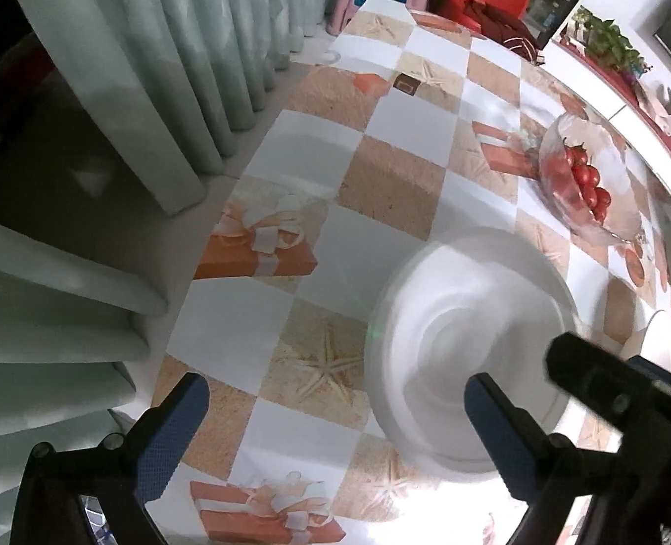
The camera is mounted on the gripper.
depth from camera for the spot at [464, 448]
128 mm
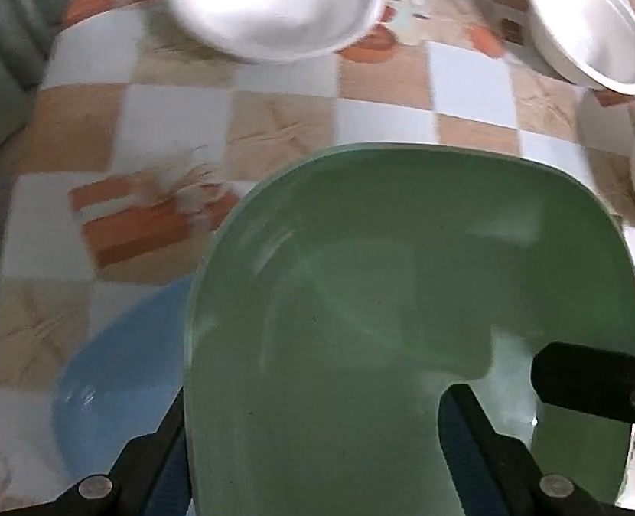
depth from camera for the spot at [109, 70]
288 mm
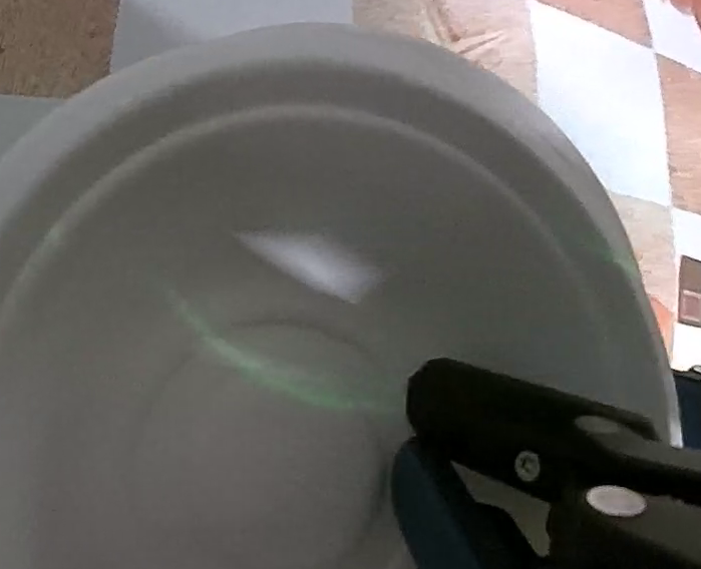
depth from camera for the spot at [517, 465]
105 mm
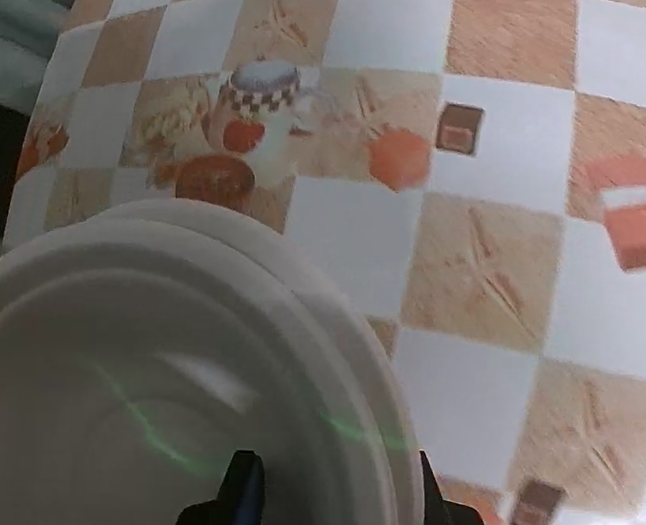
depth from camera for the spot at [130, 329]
128 mm
